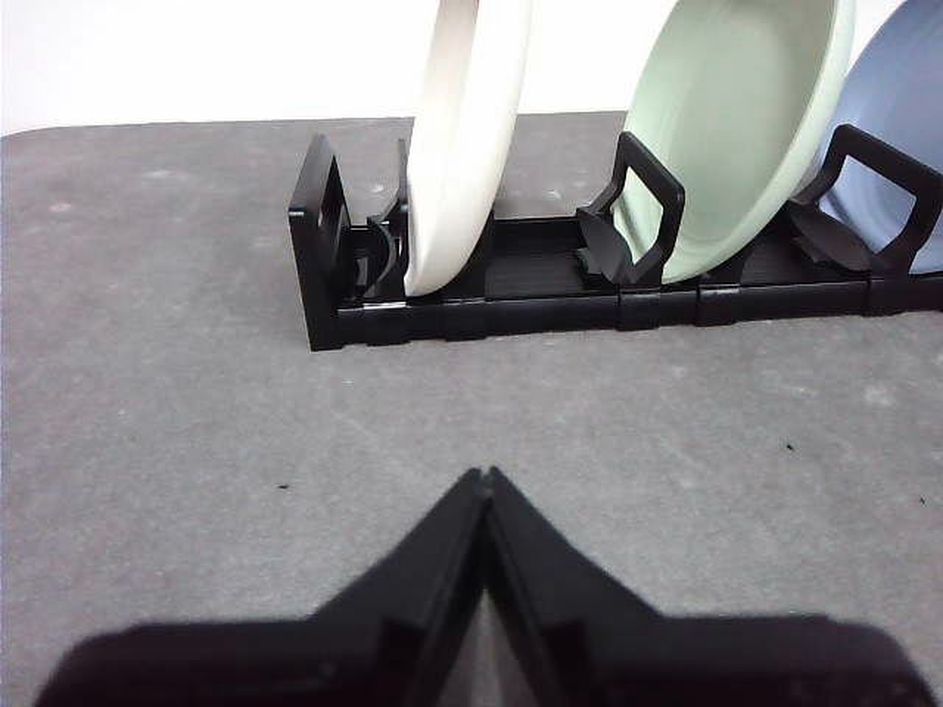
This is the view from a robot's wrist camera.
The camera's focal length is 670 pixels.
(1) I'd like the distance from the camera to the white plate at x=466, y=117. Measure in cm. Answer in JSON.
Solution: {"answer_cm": 26.4}
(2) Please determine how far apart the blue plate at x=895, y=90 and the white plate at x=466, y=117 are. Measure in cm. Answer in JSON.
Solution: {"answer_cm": 33.9}
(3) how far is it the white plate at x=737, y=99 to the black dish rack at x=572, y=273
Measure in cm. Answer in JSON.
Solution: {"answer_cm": 13.3}
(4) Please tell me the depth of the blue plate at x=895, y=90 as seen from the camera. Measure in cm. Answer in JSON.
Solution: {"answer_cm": 44.1}
